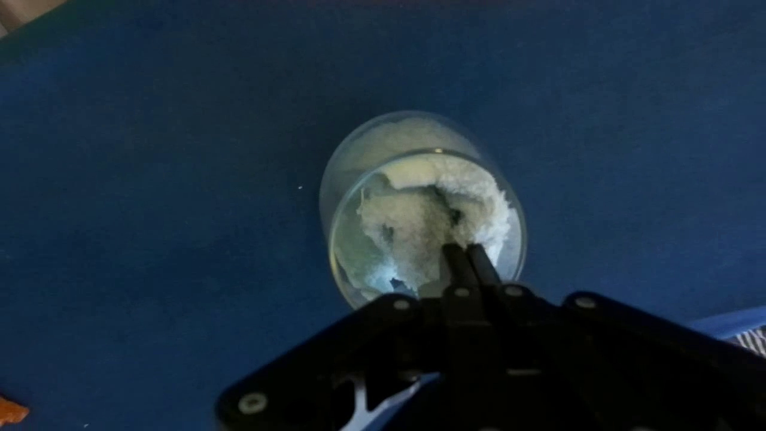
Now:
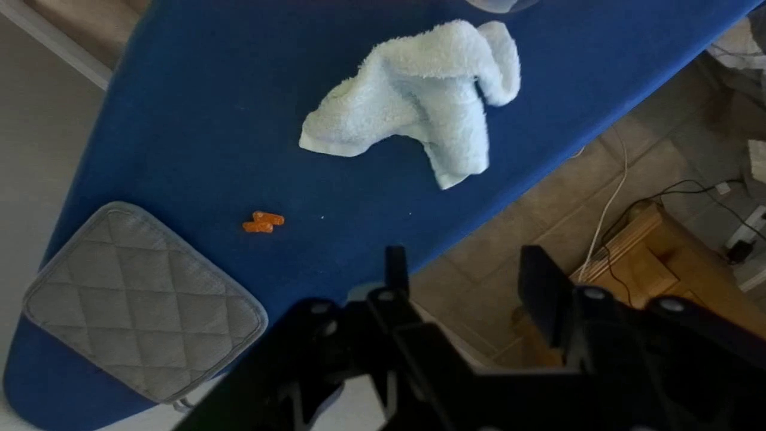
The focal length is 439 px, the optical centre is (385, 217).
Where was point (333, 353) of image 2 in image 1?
on the gripper
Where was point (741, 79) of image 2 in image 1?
hidden
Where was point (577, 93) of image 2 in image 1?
hidden
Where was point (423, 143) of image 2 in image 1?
hidden
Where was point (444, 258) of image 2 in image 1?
hidden
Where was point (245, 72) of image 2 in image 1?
[26, 215]
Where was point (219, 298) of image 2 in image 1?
out of view
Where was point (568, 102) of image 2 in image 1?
hidden
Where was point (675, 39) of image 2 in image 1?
hidden
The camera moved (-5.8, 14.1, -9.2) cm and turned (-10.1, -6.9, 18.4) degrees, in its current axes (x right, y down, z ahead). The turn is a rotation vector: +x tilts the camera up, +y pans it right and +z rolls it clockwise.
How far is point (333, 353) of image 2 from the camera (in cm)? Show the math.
Same point in image 1: it moves with the camera, so can't triangulate
Depth by eye: about 11.5 cm
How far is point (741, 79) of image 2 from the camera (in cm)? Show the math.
Same point in image 1: hidden, so can't triangulate
Depth by eye: about 119.0 cm
